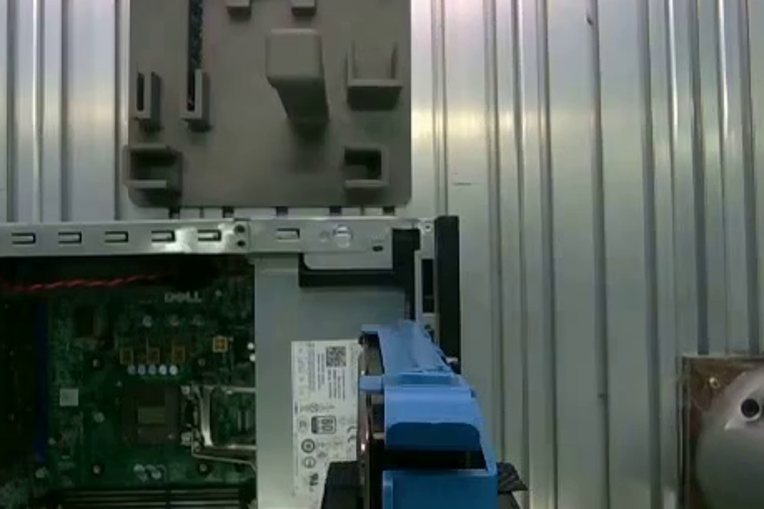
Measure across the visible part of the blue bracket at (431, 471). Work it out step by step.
True size ≈ 2.1 cm
Opposite edges: (384, 476), (495, 465)
Apparent size = √((495 − 384)² + (476 − 465)²) = 112 px
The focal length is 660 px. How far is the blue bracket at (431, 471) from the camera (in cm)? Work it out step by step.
Depth = focal length × true size ÷ apparent size = 660 × 2.1 ÷ 112 = 12.4 cm
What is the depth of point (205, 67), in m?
0.488
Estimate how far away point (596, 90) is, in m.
0.508
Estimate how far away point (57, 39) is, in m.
0.492
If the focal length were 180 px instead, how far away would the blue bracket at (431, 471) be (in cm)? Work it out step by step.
Depth = focal length × true size ÷ apparent size = 180 × 2.1 ÷ 112 = 3.4 cm
